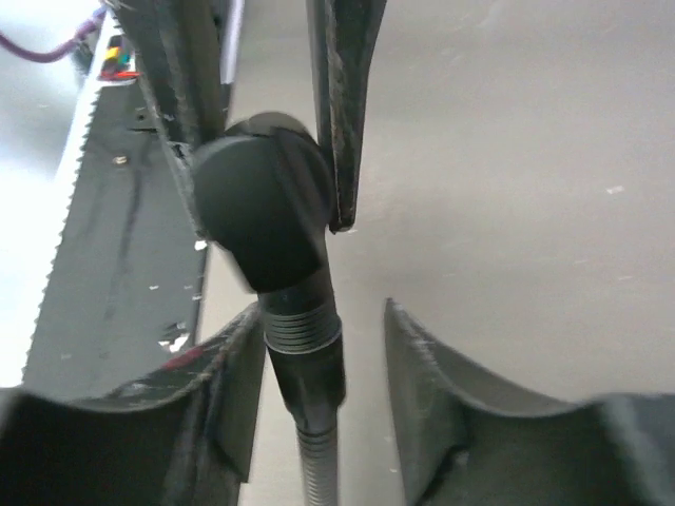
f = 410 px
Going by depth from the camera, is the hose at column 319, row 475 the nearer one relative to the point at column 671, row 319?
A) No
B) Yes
B
